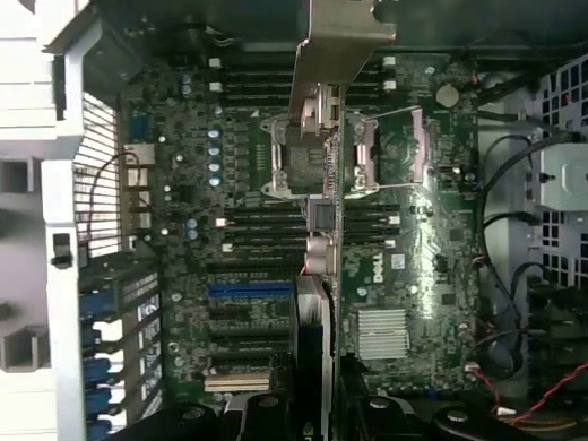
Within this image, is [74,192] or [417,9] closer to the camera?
[74,192]

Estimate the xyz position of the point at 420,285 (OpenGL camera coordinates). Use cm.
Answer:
(11.3, -5.9, -39.8)

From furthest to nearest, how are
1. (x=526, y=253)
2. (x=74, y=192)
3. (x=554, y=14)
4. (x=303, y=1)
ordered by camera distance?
(x=526, y=253)
(x=554, y=14)
(x=303, y=1)
(x=74, y=192)

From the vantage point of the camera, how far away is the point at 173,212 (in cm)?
38.9

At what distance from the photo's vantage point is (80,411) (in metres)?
0.242

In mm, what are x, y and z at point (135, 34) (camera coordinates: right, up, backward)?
(-110, 129, -311)

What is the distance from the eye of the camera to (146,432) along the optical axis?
8.9cm

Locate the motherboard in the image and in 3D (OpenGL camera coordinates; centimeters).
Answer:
(409, 250), at (10.4, -2.7, -39.7)

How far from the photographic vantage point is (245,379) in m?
0.384

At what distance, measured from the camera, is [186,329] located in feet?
1.294

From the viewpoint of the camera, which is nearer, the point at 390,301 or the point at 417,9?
the point at 417,9

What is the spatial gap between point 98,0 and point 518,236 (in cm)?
38.5

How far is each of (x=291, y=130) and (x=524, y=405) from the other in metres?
0.309

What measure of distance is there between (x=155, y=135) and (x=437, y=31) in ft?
0.815

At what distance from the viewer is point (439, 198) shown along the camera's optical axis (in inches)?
15.66

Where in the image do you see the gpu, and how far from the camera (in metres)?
(313,328), 0.133 metres

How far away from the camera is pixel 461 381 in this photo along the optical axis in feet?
1.320

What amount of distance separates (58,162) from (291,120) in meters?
0.203

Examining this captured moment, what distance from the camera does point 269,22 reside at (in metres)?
0.328
